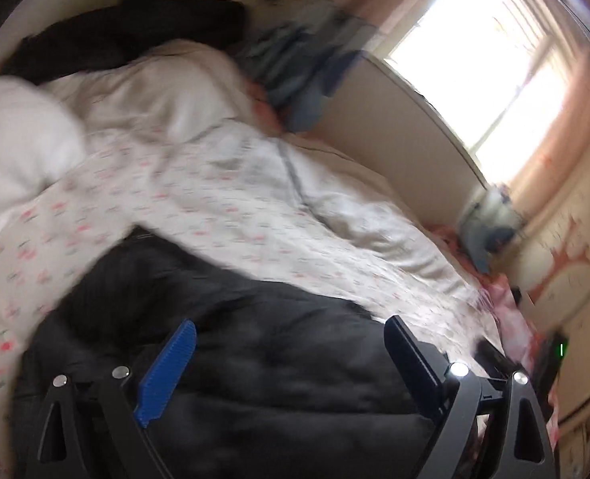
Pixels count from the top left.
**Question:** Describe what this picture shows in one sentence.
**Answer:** A gripper with two fingers is held over a puffy black item on an unmade bed with patterned bedding, with a bright window in the background.

**Question:** Estimate the distance that separates the point at x=407, y=344 and the white cherry-print sheet @ x=218, y=210. Report lengths in millimetres. Number only.
**Answer:** 355

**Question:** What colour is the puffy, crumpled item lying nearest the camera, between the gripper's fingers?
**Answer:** Black

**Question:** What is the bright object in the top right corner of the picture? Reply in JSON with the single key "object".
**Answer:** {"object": "window"}

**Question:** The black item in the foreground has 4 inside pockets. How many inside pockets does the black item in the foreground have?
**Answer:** The black item in the foreground has 4 inside pockets.

**Question:** From the camera's viewpoint, is the white cherry-print sheet @ x=218, y=210 closer in than the point at x=212, y=324? (Y/N)
**Answer:** N

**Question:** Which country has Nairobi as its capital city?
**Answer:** Kenya

